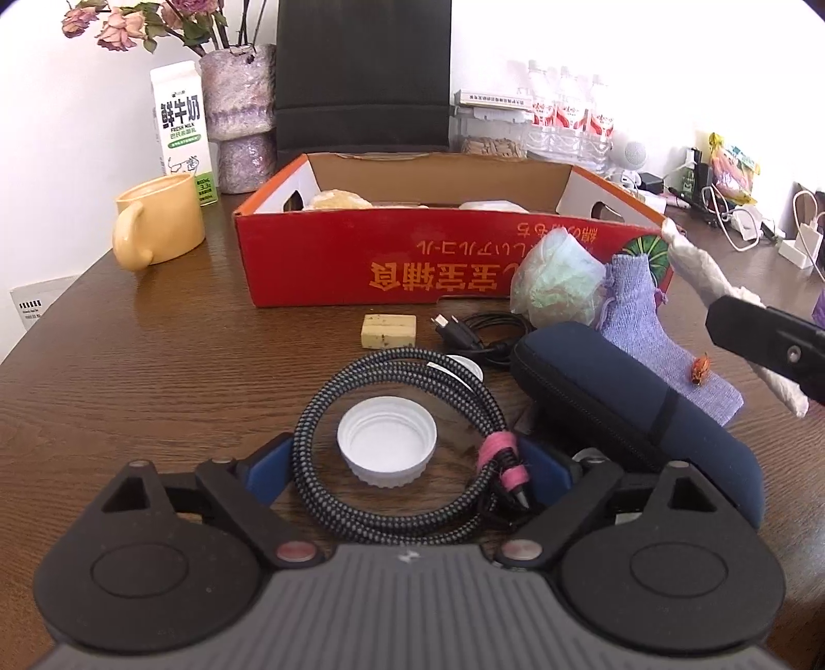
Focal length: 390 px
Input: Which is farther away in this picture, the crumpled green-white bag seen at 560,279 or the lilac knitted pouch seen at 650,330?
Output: The lilac knitted pouch
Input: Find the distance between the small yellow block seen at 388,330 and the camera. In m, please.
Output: ~0.22 m
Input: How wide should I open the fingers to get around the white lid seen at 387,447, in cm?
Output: ~4 cm
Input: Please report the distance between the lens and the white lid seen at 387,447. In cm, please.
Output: ~15 cm
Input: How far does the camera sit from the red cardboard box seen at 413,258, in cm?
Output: ~24 cm
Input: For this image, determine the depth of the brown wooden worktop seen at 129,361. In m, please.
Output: ~0.21 m
